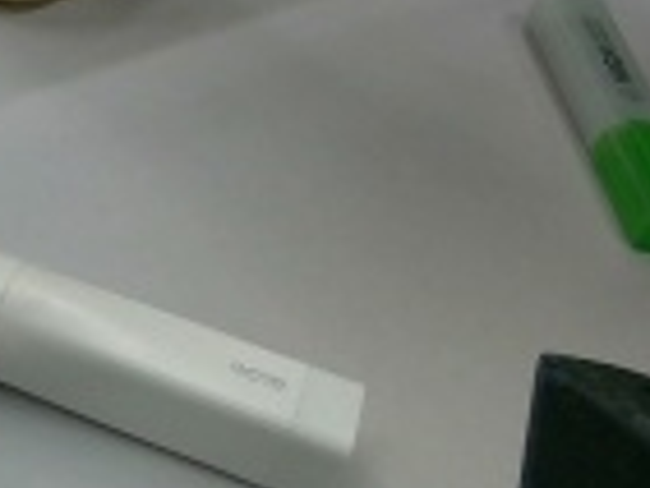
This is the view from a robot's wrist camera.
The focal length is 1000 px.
> If you measured from the camera, would the green-capped marker at (624, 117) or the spot at (154, 352) be closer?
spot at (154, 352)
> i need the depth for the white tube at (126, 366)
I need it in mm. Just the number.
182
> How far apart, point to point, are the spot at (99, 39) and the white tube at (126, 366)? I need it in mm. Just the number.
148
> Distance between the spot at (154, 352) and the green-capped marker at (624, 117) please
I need it in mm. Just the number.
183
